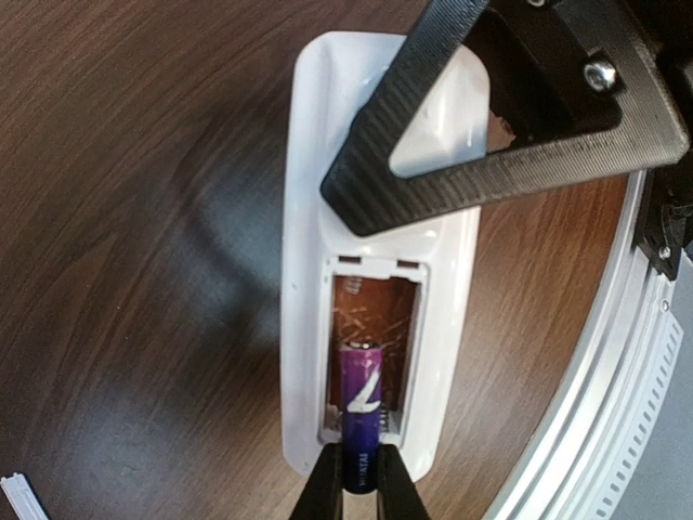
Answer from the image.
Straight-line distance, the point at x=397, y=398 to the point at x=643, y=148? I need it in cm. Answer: Roughly 8.9 centimeters
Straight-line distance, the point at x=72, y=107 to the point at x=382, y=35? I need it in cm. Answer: Roughly 20.5 centimeters
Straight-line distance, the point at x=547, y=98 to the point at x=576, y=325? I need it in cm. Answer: Roughly 19.4 centimeters
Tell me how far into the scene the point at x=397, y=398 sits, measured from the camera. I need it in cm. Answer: Roughly 10.0 centimeters
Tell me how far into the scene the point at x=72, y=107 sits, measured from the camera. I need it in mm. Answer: Roughly 161 millimeters
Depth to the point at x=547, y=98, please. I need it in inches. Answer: Roughly 3.0 inches
